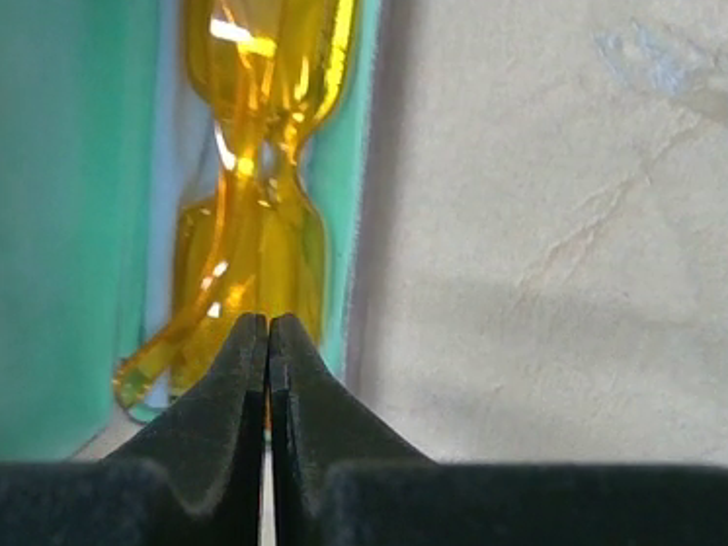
**Please determine how far apart the sunglasses at pixel (262, 65) and point (471, 248) are. I need it in cm. A rough figure will do. Tell me briefly.**
Roughly 7 centimetres in a straight line.

**What's the depth to point (389, 73) in cm? A rough figure will do. Tell me briefly.**
Roughly 20 centimetres from the viewpoint.

**What's the depth of the sunglasses at pixel (262, 65) in this frame in cm? A rough figure will do. Answer in a sentence.**
It's 19 centimetres away.

**Point (652, 264) from point (502, 322), distance in cm? A rough figure will do. Tell me briefly.**
Just about 4 centimetres.

**Let me know whether point (502, 322) is farther from the camera than 46 centimetres. (yes/no)**
no

